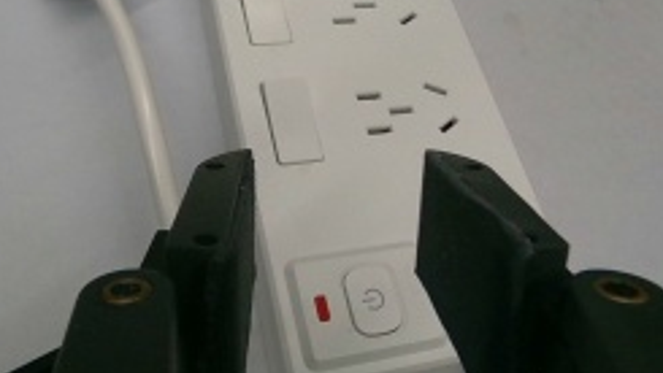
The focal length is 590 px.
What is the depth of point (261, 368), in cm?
16.6
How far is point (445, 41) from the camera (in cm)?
19.7
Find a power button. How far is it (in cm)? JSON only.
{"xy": [374, 306], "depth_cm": 14.9}
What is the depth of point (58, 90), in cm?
19.8
